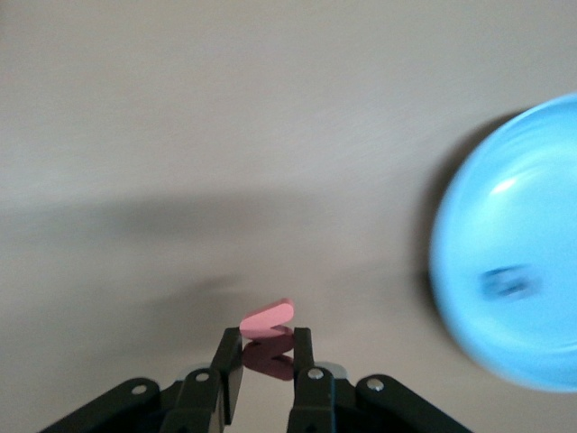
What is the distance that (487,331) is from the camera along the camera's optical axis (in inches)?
9.56

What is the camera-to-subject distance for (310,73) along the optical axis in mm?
233

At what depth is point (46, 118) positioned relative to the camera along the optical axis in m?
0.231

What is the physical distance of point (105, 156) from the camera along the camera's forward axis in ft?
0.771

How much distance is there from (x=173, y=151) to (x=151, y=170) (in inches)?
0.80

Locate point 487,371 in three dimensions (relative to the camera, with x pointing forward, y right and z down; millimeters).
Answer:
(258, 147, 114)

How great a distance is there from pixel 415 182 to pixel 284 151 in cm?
9.3

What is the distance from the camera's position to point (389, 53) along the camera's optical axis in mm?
234

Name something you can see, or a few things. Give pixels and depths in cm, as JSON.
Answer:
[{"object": "small pink-red letter", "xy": [268, 321], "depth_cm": 14.4}]

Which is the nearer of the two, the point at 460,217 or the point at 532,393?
the point at 460,217

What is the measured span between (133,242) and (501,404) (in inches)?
11.68

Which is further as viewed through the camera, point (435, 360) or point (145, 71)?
point (435, 360)

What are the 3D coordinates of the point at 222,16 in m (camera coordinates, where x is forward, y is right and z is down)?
(0.228, -0.045, -0.133)

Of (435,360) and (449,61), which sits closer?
(449,61)

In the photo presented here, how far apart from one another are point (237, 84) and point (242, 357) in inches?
6.77

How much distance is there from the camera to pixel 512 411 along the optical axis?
0.860ft

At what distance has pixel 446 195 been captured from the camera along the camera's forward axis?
243 millimetres

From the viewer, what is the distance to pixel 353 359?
0.254 metres
